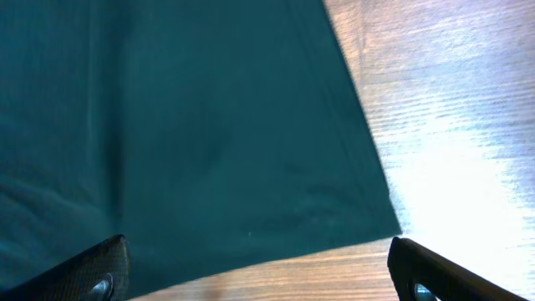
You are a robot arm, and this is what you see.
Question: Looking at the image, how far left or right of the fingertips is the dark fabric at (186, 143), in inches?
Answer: Maybe 3 in to the left.

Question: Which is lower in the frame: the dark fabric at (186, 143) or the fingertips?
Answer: The fingertips are lower in the frame.

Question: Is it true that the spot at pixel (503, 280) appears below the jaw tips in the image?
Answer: Yes.

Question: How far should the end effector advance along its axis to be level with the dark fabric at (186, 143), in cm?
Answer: Still 14 cm.

